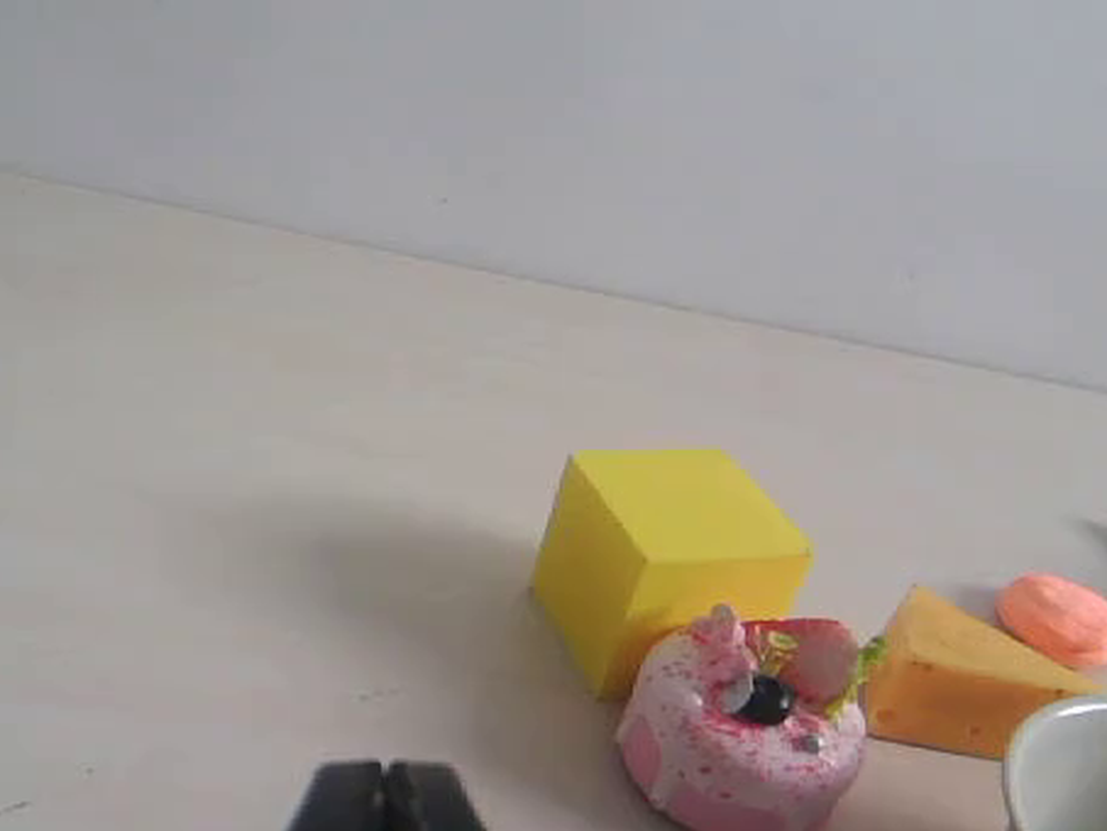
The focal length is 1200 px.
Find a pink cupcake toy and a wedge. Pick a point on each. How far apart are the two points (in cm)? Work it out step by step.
Pink cupcake toy: at (744, 727), depth ≈ 33.0 cm
Wedge: at (968, 675), depth ≈ 38.6 cm
Gap in the image plane ≈ 8.8 cm
Depth gap = 38.6 - 33.0 = 5.6 cm
Total distance = √(gap in the image plane² + depth gap²) = √(8.8² + 5.6²) = 10.4 cm
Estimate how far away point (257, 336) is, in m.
0.570
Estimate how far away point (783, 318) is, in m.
0.681
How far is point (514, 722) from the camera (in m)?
0.381
